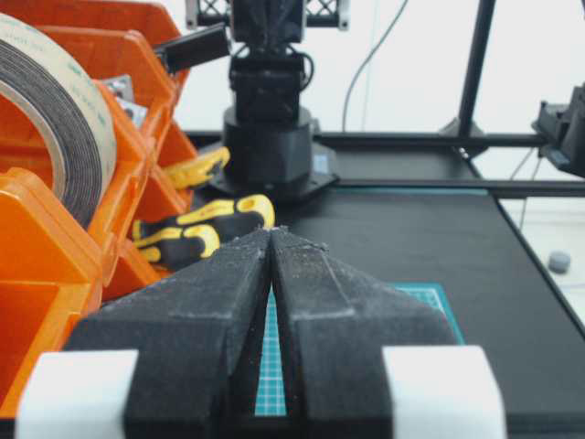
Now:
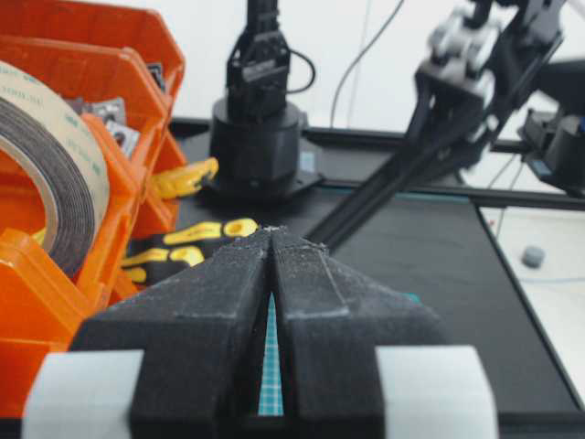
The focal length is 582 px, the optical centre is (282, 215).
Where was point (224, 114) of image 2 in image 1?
[234, 119]
